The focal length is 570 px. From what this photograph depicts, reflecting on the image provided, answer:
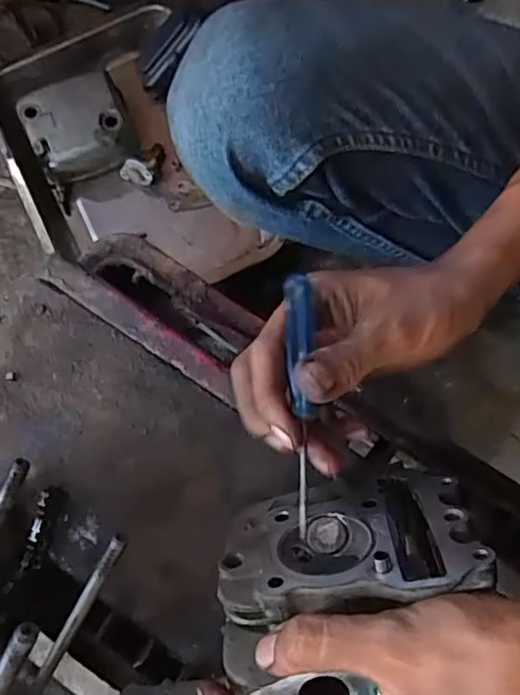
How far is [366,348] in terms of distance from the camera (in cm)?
26.9

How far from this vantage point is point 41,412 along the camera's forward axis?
15.40 inches

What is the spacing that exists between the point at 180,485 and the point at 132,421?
0.05m

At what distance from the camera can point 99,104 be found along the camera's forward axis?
682mm

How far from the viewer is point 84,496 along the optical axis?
38.1 centimetres

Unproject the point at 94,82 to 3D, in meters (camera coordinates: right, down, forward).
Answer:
(-0.186, -0.293, 0.685)

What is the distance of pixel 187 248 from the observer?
694 mm

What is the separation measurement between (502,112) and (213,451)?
0.938 ft

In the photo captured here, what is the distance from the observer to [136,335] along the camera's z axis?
0.39 meters

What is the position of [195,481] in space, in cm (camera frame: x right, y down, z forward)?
(-4.3, 9.3, 37.8)

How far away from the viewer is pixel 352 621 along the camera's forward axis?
221mm

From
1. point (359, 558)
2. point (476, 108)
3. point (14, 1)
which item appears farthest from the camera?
point (14, 1)

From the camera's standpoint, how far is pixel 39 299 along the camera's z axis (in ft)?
1.33

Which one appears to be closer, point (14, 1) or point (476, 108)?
point (476, 108)

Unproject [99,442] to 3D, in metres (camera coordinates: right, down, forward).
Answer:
(-0.108, 0.068, 0.386)

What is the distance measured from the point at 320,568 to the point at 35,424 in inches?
8.98

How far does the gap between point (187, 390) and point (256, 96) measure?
0.18 metres

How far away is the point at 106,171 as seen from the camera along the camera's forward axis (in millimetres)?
720

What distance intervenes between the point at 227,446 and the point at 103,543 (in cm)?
10.5

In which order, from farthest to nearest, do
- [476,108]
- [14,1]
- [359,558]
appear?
[14,1], [476,108], [359,558]

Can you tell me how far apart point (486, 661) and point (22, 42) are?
0.85m

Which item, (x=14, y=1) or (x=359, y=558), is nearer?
(x=359, y=558)
